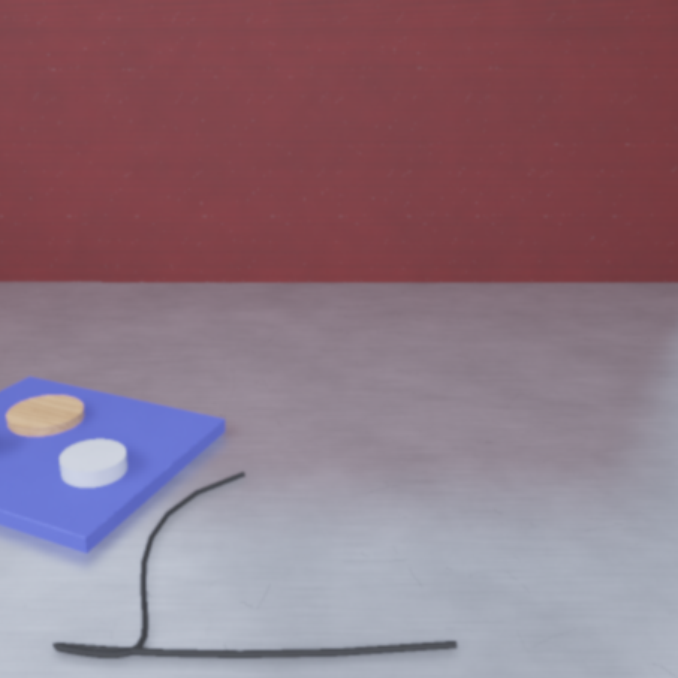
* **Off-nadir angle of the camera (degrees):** 70 degrees
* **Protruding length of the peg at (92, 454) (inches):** 0.4 in
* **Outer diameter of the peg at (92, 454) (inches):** 1.5 in
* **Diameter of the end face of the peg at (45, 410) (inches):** 1.9 in
